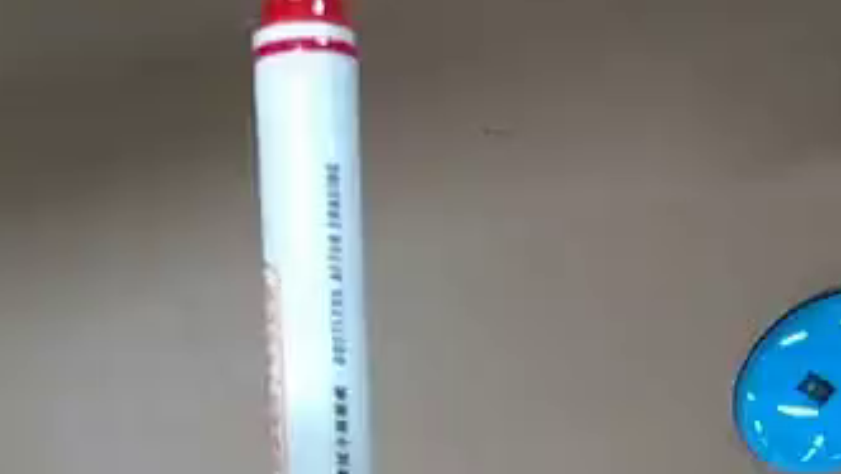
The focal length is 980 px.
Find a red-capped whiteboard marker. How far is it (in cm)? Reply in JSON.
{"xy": [305, 46], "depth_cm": 13.7}
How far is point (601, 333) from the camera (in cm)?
62.8
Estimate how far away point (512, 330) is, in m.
0.618
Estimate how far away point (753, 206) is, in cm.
60.4
